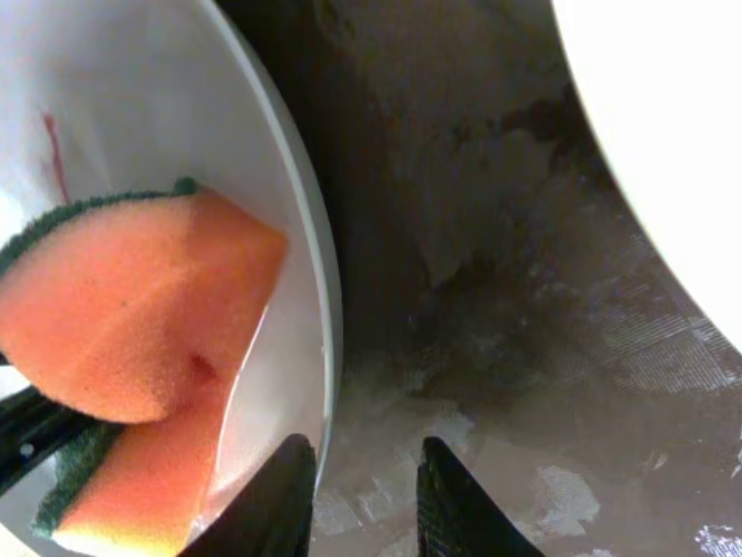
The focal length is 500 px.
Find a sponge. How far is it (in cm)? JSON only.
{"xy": [127, 287], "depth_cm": 9.7}
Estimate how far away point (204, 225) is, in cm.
10.5
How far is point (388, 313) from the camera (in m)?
0.111
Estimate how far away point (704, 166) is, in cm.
6.8
